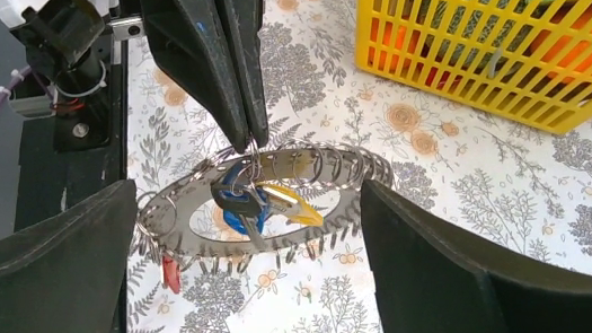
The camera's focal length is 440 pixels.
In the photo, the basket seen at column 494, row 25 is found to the right of the gripper.
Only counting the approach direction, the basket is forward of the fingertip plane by 27 cm.
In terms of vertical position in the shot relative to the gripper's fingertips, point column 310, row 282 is further down.
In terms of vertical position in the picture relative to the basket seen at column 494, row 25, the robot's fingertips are further down.
